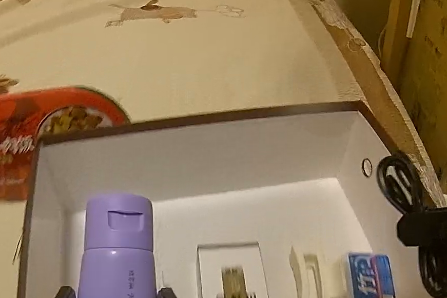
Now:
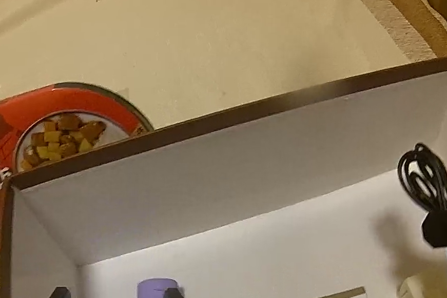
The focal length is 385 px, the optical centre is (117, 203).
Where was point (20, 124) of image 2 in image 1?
[46, 108]
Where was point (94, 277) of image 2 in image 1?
[77, 223]
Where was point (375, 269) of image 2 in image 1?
[276, 241]
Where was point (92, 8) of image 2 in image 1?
[101, 33]
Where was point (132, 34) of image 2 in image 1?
[130, 60]
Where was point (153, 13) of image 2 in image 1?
[150, 45]
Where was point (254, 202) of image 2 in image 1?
[194, 184]
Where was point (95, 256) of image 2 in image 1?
[82, 207]
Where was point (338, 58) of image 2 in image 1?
[285, 100]
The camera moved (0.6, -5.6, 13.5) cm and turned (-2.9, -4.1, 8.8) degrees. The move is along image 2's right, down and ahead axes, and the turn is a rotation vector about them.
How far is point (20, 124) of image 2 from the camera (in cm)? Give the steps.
Same point in image 1: (46, 108)
Lens distortion: small
Without the rotation = (46, 108) rotated by (2.9, 4.1, -8.8) degrees = (58, 98)
Disparity in x = 58 - 20 = 38 px
Pixels from centre = 58 - 117 = -59 px
Depth = (focal length · move right - pixels from centre · move ahead) / disparity = (385 · 0.6 - (-59) · 13.5) / 38 = (231 - (-796.5)) / 38 = 1027.5 / 38 = 27.0 cm
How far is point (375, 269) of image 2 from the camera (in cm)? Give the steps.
Same point in image 1: (276, 241)
Lens distortion: too large to triangulate
Estimated depth ≈ 23.7 cm
